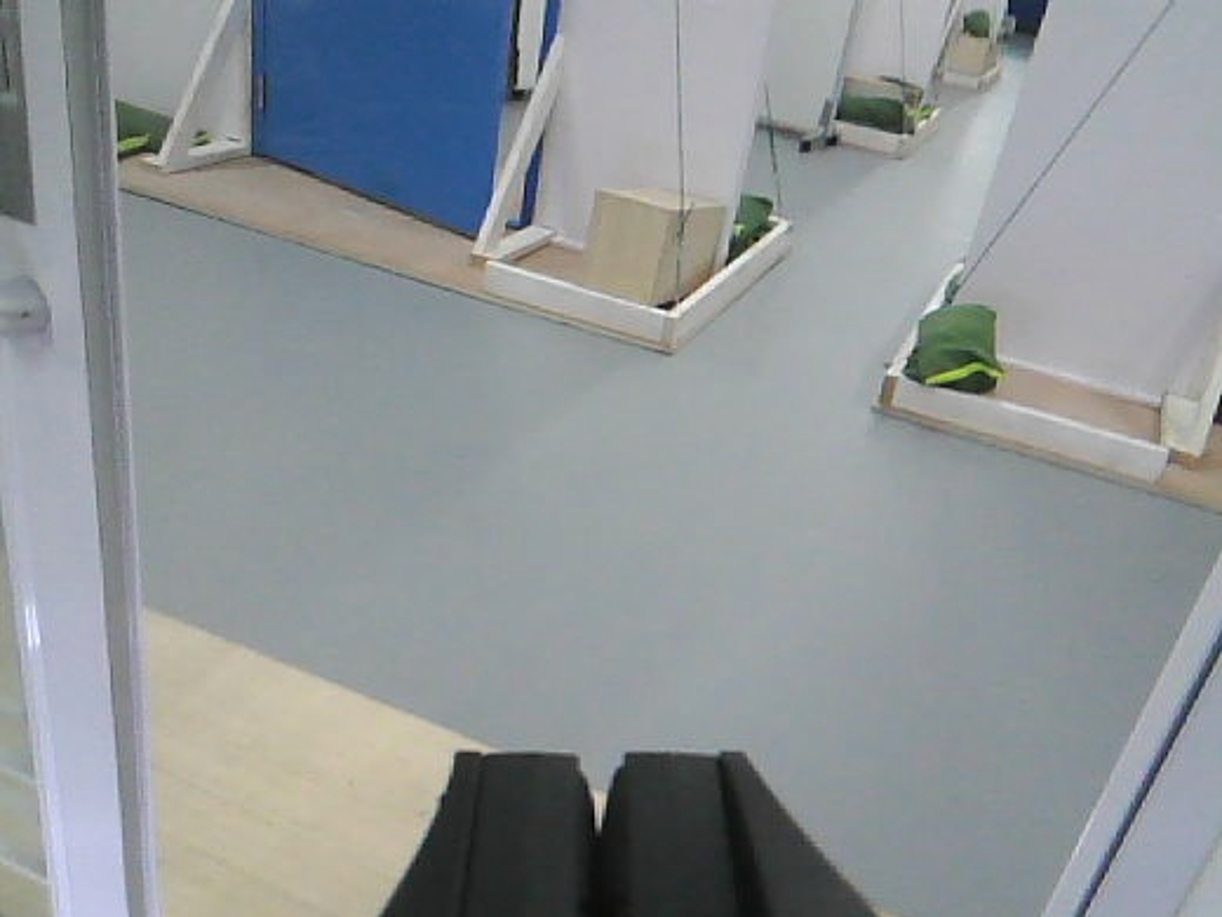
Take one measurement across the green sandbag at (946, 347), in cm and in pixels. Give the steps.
Actual size ≈ 18.4 cm
Endpoints: (915, 347), (995, 347)
Apparent size = 995 - 915 = 80 px
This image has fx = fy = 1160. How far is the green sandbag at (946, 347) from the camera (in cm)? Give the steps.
Distance = focal length × actual size / apparent size = 1160 × 18.4 / 80 = 266.8 cm
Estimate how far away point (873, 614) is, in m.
1.947
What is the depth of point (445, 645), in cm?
169.5
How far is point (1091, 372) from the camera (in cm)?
303.2
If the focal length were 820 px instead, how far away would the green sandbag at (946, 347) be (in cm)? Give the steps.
Distance = focal length × actual size / apparent size = 820 × 18.4 / 80 = 188.6 cm
